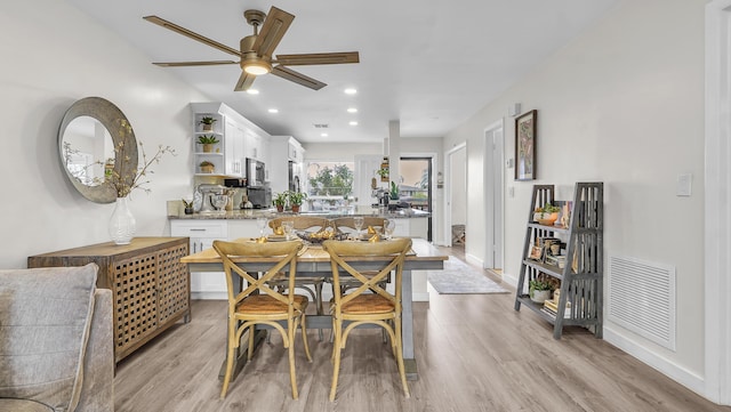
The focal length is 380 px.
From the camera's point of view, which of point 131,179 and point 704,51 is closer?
point 704,51

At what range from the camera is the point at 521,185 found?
14.4ft

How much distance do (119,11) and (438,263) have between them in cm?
289

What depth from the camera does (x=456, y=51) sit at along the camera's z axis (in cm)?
348

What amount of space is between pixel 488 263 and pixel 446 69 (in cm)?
306

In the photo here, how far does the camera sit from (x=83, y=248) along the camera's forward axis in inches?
107

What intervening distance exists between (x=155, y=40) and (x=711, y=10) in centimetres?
385

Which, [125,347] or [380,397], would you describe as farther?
[125,347]

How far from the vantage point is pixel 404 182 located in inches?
363

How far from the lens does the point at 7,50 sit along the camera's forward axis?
2217 mm

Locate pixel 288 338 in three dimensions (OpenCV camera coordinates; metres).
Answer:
(-0.43, 0.75, 2.14)

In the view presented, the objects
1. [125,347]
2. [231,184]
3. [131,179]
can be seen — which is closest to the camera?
[125,347]

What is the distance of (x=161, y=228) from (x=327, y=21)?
2669 millimetres

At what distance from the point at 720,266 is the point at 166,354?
11.3ft

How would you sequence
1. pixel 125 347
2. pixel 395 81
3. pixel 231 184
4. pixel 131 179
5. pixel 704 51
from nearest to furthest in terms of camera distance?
pixel 704 51, pixel 125 347, pixel 131 179, pixel 395 81, pixel 231 184

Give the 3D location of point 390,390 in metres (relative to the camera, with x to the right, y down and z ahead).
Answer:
(0.14, 1.07, 2.19)

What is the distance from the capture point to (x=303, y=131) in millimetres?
7414

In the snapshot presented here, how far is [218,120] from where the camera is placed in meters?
4.62

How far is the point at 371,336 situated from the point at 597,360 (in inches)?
63.2

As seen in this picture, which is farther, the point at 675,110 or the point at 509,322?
the point at 509,322

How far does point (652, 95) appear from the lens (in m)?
2.46

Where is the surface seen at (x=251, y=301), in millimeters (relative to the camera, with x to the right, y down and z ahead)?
(-684, 578, 2281)

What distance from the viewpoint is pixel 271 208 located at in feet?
21.3
